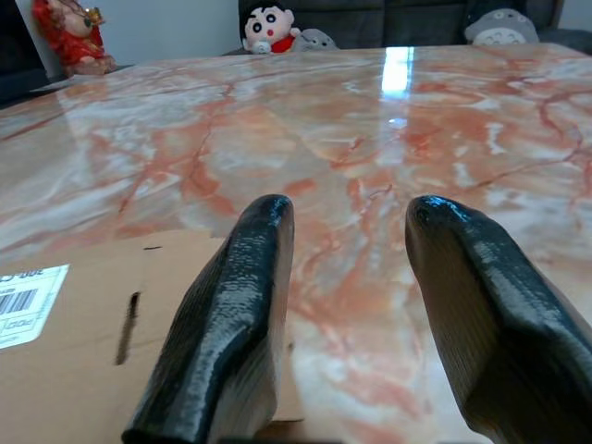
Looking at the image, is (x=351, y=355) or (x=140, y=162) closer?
(x=351, y=355)

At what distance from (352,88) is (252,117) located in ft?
0.528

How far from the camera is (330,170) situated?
0.961 feet

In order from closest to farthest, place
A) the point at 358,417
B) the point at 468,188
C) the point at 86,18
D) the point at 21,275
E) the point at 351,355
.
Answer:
the point at 358,417
the point at 351,355
the point at 21,275
the point at 468,188
the point at 86,18

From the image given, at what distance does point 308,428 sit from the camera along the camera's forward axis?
0.414ft

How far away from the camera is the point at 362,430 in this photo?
0.124 meters

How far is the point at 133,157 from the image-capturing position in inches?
13.71

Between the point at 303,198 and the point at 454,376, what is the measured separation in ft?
0.622

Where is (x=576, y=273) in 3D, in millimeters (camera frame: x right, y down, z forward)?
(135, 28, 178)

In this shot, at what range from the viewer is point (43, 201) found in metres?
0.288

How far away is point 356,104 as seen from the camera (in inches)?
17.31

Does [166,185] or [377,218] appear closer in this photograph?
[377,218]

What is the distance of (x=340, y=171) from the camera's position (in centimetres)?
29.0

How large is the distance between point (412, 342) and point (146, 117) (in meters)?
0.425

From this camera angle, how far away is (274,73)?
0.622 meters

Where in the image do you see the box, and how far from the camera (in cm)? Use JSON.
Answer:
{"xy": [82, 305], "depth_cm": 16.7}

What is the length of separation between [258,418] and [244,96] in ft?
1.585

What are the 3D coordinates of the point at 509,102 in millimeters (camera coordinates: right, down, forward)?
(233, -125, 407)
